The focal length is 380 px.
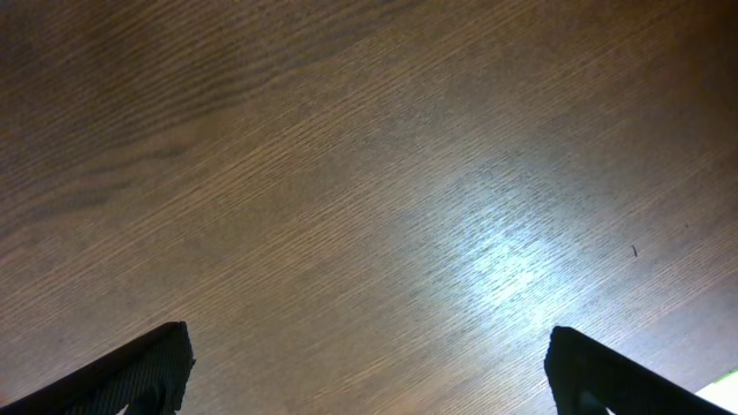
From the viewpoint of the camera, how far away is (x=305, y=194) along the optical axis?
222mm

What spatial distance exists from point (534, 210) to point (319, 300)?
15.2 centimetres

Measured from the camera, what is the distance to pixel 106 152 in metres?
0.201

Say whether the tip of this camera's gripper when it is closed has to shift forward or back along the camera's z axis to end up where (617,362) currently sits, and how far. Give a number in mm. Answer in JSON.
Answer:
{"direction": "back", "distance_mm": 24}

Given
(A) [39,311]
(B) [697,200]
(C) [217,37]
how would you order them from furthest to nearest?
(B) [697,200], (A) [39,311], (C) [217,37]

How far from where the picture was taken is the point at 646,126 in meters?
0.242

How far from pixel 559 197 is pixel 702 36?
0.430ft

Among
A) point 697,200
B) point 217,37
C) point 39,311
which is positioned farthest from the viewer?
point 697,200

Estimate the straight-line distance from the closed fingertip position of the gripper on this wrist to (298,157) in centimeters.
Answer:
14.2

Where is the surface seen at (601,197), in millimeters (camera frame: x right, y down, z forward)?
(159, -6, 251)

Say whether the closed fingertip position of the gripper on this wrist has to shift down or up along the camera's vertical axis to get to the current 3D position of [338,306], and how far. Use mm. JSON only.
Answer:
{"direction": "down", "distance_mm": 30}

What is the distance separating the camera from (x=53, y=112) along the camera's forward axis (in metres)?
0.193

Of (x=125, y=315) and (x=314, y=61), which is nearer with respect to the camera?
(x=314, y=61)

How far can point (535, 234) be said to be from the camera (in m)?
0.251

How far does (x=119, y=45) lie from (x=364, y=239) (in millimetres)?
168

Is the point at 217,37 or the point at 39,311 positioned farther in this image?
the point at 39,311

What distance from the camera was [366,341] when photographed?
0.832ft

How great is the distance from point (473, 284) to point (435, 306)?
30 mm

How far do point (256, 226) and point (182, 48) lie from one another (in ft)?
0.338

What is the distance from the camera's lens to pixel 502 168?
0.236 m

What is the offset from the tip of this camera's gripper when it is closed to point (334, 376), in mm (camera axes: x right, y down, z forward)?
(-21, 83, 162)

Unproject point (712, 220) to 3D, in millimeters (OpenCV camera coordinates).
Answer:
(251, 11, 269)

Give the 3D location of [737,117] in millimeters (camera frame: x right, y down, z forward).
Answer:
(250, -60, 250)

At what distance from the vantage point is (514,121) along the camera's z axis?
22.9 cm

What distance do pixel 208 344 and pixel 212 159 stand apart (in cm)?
11.9

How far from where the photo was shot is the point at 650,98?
238mm

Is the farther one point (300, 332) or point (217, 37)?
point (300, 332)
